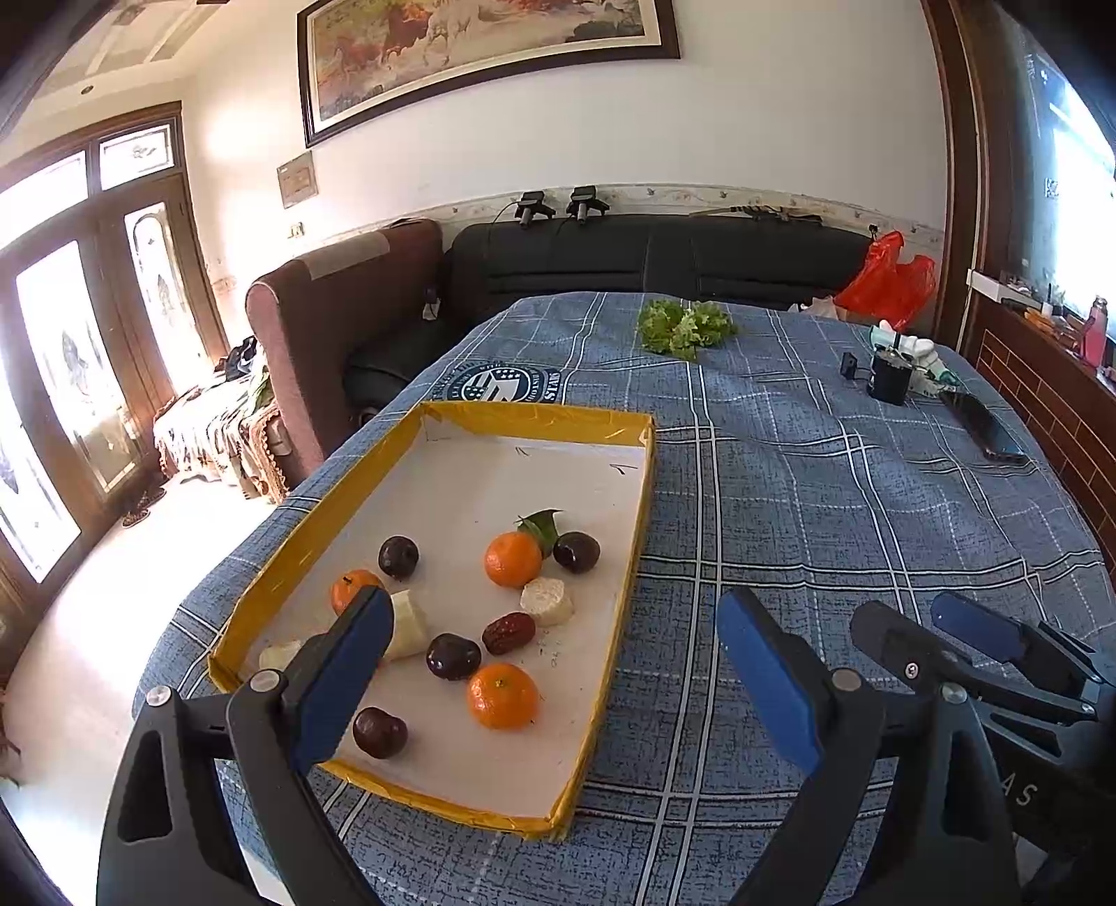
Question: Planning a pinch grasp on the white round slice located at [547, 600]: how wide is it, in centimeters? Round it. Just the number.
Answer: 3

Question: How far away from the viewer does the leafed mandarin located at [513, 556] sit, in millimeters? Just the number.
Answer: 257

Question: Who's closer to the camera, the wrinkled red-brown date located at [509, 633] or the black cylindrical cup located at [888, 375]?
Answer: wrinkled red-brown date

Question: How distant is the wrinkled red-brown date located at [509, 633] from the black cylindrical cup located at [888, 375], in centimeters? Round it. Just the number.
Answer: 50

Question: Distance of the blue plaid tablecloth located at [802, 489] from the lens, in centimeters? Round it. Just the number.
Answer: 31

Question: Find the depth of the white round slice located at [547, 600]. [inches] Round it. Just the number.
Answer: 9

